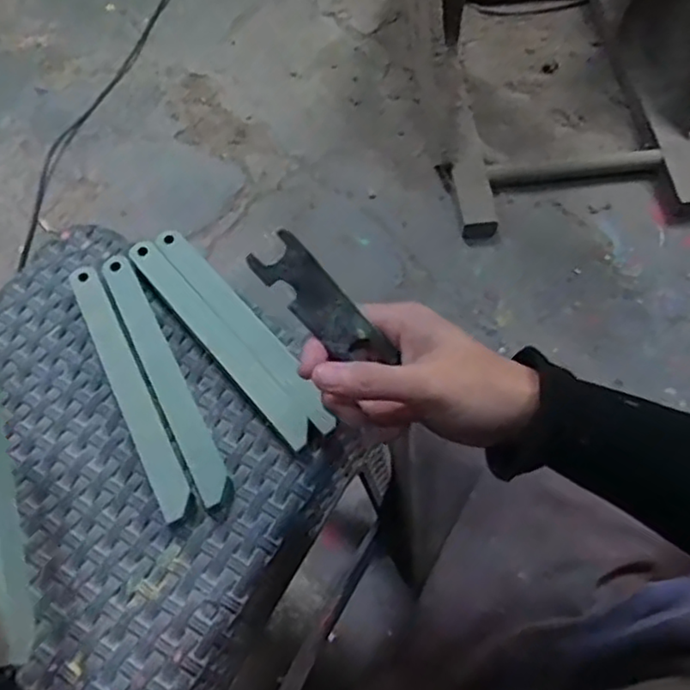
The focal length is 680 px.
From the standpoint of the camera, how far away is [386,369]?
350mm

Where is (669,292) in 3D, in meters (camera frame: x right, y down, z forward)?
(0.503, -0.082, 1.053)

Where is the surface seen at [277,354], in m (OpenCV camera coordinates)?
(-0.045, 0.006, 0.456)

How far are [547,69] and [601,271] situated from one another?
1.486 feet

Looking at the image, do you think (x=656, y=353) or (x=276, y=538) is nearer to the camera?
(x=276, y=538)

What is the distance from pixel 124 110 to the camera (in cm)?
124.2

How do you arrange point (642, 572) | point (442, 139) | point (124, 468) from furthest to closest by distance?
point (442, 139)
point (642, 572)
point (124, 468)

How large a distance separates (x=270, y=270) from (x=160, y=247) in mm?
179

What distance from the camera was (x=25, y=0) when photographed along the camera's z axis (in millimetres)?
1402

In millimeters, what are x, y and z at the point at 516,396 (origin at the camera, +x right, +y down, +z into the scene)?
(89, 27, 354)

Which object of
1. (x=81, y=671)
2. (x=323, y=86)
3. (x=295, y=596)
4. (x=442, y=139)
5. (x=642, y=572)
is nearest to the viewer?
(x=81, y=671)

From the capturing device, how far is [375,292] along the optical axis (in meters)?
1.075

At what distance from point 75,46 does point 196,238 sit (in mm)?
518

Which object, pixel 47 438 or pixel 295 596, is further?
pixel 295 596

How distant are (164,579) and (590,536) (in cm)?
33.6

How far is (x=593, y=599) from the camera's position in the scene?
524 mm

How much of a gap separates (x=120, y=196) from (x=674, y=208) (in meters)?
0.941

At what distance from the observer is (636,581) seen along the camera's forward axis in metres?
0.530

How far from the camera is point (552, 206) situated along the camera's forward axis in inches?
45.17

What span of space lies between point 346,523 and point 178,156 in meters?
0.709

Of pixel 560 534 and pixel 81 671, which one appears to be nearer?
pixel 81 671

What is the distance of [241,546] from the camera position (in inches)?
16.34

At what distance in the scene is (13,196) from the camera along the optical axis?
118.5 cm
